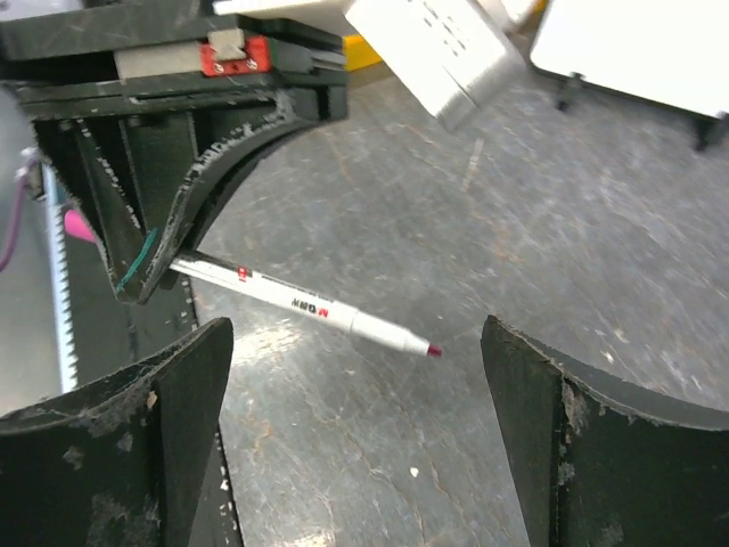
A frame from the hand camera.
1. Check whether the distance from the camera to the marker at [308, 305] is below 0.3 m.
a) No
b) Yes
b) Yes
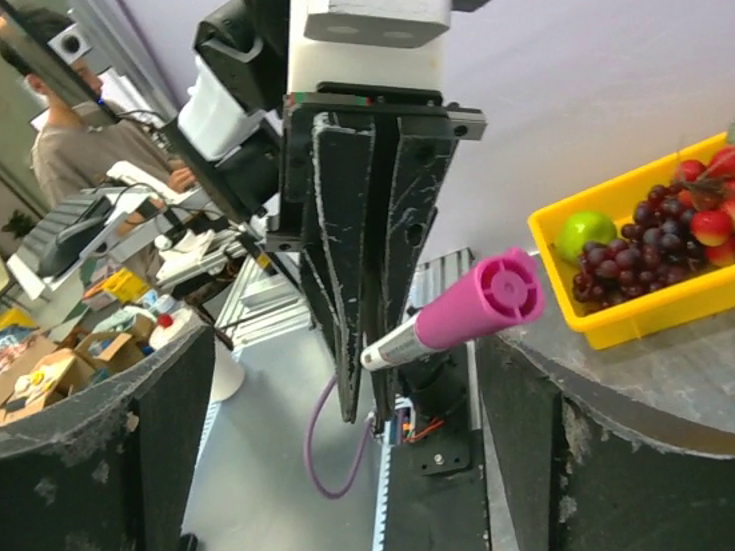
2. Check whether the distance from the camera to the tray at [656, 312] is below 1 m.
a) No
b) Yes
b) Yes
